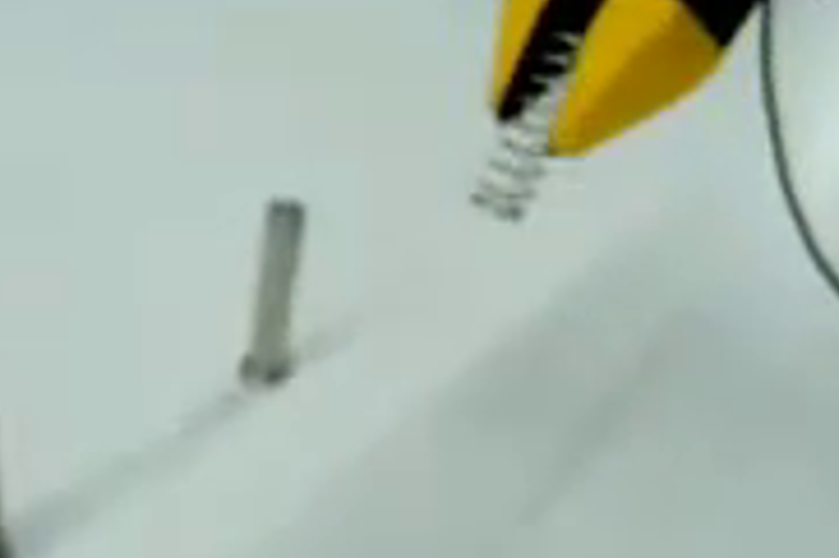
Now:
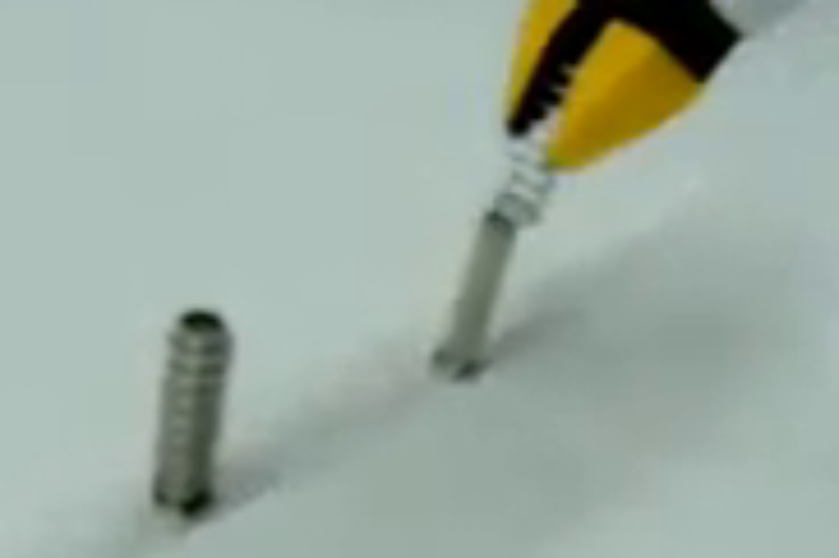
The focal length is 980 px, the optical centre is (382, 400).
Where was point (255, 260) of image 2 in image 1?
[54, 295]
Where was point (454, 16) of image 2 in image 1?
[268, 0]
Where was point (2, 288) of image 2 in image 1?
out of view
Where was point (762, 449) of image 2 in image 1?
[611, 416]
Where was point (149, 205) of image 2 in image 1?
out of view
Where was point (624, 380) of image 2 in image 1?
[453, 362]
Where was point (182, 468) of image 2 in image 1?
out of view
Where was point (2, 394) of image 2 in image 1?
out of view
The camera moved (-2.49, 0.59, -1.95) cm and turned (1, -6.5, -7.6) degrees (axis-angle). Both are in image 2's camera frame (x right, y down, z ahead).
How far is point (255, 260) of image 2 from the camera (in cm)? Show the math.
Match in image 1: (54, 295)
Lens distortion: too large to triangulate
Estimated depth ≈ 35.0 cm
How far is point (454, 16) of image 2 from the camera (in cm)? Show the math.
Match in image 1: (268, 0)
Lens distortion: too large to triangulate
Estimated depth ≈ 65.9 cm
